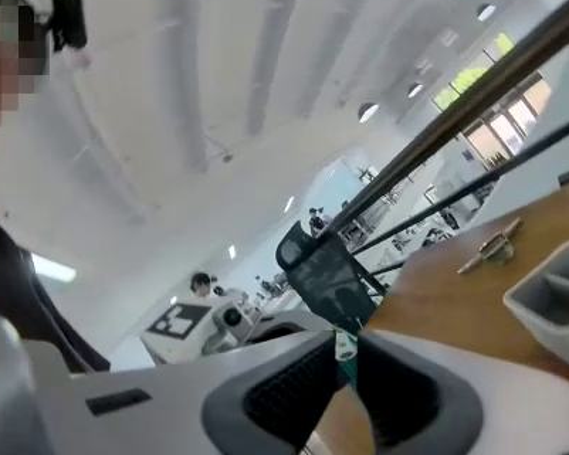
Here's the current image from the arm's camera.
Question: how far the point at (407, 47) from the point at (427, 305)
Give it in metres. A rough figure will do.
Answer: 6.46 metres

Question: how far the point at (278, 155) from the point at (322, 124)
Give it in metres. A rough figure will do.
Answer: 1.55 metres

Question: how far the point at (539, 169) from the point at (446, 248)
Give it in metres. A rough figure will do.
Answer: 1.88 metres

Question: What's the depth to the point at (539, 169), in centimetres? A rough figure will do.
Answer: 97 centimetres

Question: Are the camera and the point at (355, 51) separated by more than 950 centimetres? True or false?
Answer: False

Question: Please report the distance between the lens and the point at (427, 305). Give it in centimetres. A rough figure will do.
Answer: 38 centimetres

